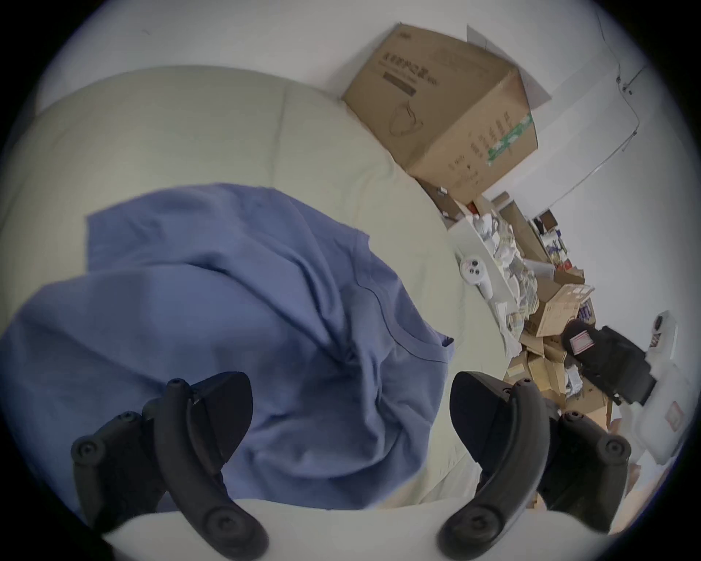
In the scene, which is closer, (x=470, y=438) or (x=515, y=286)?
(x=470, y=438)

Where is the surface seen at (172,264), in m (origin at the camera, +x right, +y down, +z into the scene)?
(-0.147, -0.014, 0.131)

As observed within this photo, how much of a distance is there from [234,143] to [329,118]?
0.37m

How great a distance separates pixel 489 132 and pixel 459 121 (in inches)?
5.92

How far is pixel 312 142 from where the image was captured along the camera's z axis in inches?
13.55

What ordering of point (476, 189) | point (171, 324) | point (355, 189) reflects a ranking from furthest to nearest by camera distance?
1. point (476, 189)
2. point (355, 189)
3. point (171, 324)

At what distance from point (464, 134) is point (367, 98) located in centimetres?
43.7

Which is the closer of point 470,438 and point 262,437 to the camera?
point 470,438

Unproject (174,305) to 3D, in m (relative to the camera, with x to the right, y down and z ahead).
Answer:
(-0.133, 0.018, 0.120)

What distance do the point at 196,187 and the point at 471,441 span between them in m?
0.29

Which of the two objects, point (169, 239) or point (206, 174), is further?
point (206, 174)

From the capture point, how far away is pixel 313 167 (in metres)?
0.30

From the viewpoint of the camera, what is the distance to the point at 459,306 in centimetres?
35.8

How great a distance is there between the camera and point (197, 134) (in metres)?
0.20

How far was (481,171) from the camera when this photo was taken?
2.091 feet

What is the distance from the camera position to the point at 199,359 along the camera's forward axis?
0.373 feet

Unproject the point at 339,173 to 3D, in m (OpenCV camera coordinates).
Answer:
(-0.020, -0.191, 0.336)

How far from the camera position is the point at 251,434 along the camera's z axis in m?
0.11

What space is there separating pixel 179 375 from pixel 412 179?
65.8 centimetres

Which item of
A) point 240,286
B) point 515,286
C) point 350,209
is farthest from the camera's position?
point 515,286

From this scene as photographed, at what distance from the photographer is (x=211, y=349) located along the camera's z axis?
0.397 ft

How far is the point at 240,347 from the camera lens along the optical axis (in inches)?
5.25

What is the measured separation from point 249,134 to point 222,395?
1.206ft
